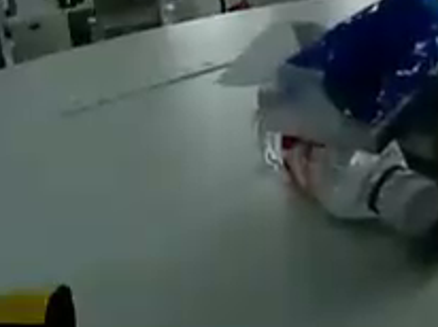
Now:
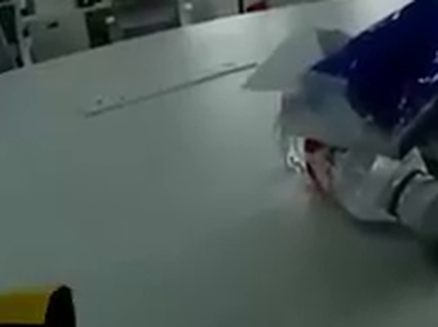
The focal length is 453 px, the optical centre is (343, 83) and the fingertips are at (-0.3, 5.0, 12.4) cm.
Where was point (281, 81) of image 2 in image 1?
[257, 76]
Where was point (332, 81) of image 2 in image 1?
[309, 74]
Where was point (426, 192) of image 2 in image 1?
[406, 187]
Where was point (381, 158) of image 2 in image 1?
[360, 152]
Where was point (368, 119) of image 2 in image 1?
[346, 113]
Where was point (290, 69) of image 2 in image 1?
[266, 63]
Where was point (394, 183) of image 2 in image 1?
[373, 179]
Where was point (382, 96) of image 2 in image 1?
[360, 89]
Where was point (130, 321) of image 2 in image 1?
[120, 319]
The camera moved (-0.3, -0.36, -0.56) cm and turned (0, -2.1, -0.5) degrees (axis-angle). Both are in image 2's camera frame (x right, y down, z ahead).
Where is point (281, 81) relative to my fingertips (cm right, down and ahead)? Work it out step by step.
In image 1: (257, 76)
Lens distortion: small
Without the rotation = (257, 76) rotated by (0, 2.1, 0.5) degrees = (274, 75)
Shift in x = 274 - 281 = -7 px, too small to triangulate
Depth by eye: about 30.8 cm
Right of the camera = (x - centre x) * depth / focal length = (281 - 343) * 30.8 / 453 = -4.2 cm
Down from the camera = (y - centre y) * depth / focal length = (81 - 83) * 30.8 / 453 = -0.1 cm
Offset = (right, down, depth) - fingertips = (-4.2, -0.1, 30.8) - (-0.3, 5.0, 12.4) = (-3.9, -5.1, 18.4) cm
Between the fingers? no
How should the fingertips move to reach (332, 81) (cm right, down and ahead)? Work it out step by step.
In image 1: (309, 74)
Lens distortion: small
Without the rotation = (309, 74) rotated by (0, 2.1, 0.5) degrees = (326, 74)
Shift in y = 74 - 81 = -7 px, too small to triangulate
Depth by eye: about 26.4 cm
Right of the camera = (x - centre x) * depth / focal length = (332 - 343) * 26.4 / 453 = -0.6 cm
Down from the camera = (y - centre y) * depth / focal length = (81 - 83) * 26.4 / 453 = -0.1 cm
Offset = (right, down, depth) - fingertips = (-0.6, -0.1, 26.4) - (-0.3, 5.0, 12.4) = (-0.3, -5.1, 14.0) cm
Between the fingers? no
